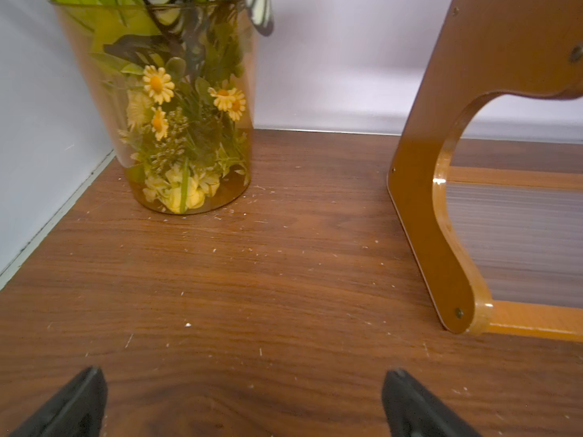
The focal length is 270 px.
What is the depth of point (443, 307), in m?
0.20
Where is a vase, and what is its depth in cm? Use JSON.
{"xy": [165, 60], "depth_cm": 19.8}
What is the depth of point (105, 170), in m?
0.35
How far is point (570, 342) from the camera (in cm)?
19.2
